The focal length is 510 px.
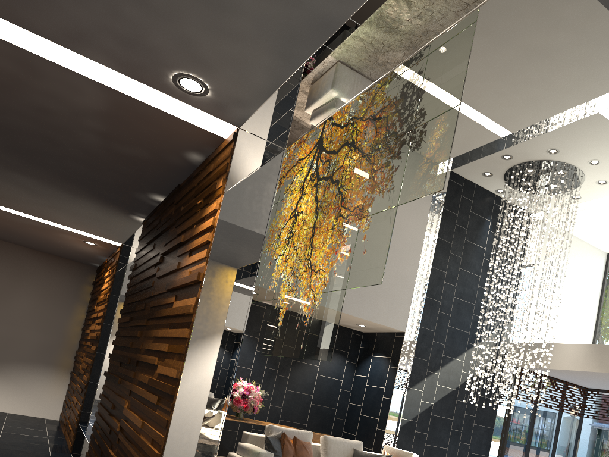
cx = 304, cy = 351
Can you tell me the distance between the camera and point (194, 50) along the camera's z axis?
2341 mm

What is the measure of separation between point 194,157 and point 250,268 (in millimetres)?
1071

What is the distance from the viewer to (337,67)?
2.24 metres

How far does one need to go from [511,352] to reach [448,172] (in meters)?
3.49

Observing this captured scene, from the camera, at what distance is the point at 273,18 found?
2.03m

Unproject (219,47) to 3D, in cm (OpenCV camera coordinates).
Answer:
(-38, -135, 228)

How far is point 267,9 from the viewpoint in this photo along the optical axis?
6.50ft

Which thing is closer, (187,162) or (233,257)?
(233,257)

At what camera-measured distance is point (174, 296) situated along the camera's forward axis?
335cm

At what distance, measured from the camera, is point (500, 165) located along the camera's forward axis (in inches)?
350

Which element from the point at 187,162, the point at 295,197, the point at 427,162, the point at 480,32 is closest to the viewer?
the point at 427,162

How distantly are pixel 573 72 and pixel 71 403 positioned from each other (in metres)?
8.17

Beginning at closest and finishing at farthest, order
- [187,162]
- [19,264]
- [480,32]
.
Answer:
1. [187,162]
2. [480,32]
3. [19,264]

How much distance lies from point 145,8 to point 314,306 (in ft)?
8.31

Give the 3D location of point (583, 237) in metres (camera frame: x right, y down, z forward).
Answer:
(6.06, -2.48, 11.15)

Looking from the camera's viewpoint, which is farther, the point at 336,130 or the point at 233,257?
the point at 336,130

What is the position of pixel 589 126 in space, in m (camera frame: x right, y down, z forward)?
(4.07, -3.21, 7.32)

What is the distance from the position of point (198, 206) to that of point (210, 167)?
26 centimetres

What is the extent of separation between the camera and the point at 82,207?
17.7 feet

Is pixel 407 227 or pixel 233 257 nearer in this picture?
pixel 233 257

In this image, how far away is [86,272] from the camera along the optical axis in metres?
9.17

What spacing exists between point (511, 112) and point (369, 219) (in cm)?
495

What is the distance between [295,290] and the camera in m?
4.71
